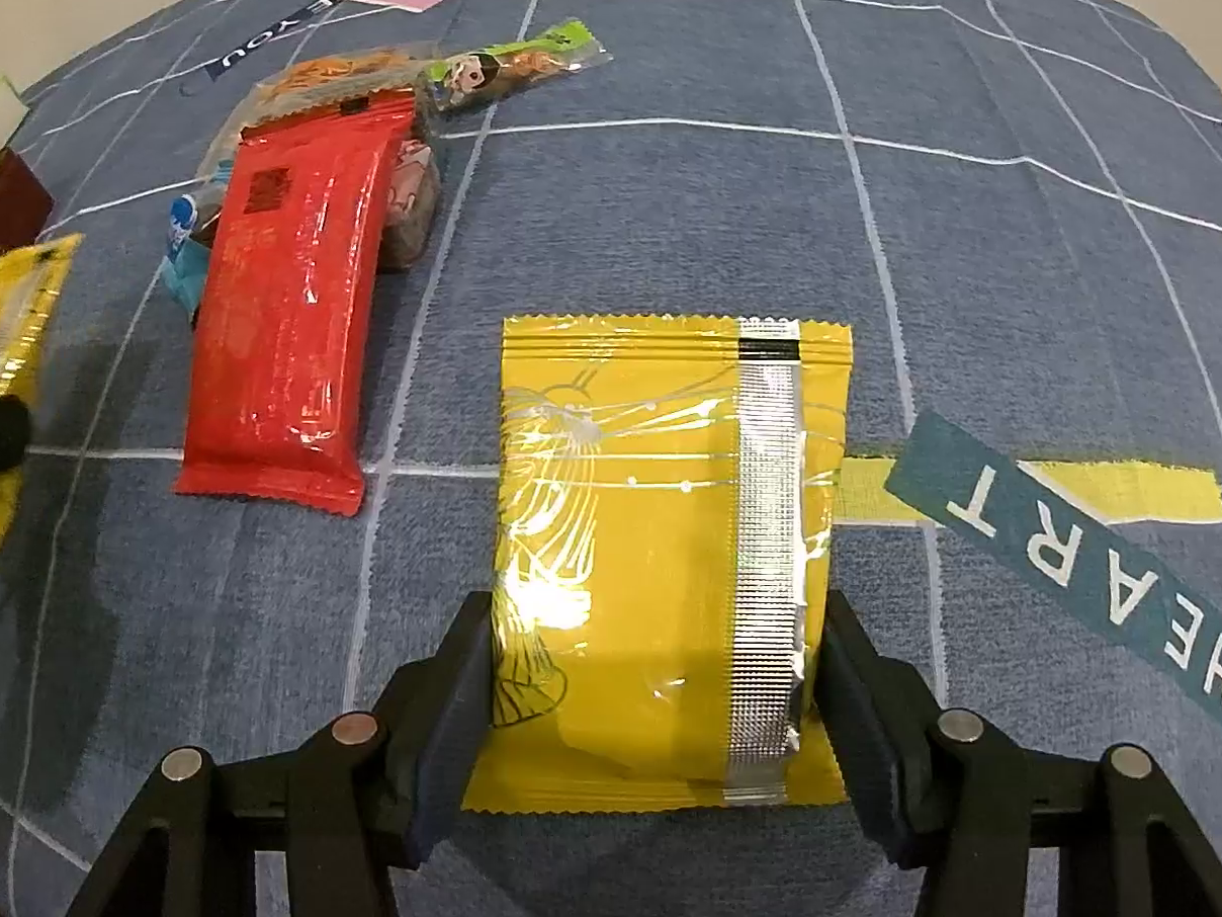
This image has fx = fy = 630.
Query: For a 10 cm opening, is the yellow snack packet at (668, 474) narrow enough?
Result: Yes.
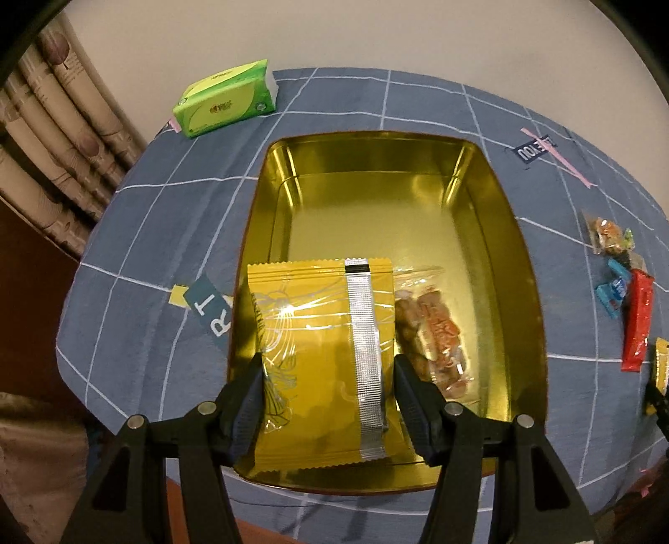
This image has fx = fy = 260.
Query: For a 2.2 cm opening, is the yellow packet at (319, 388) narrow enough?
Result: No.
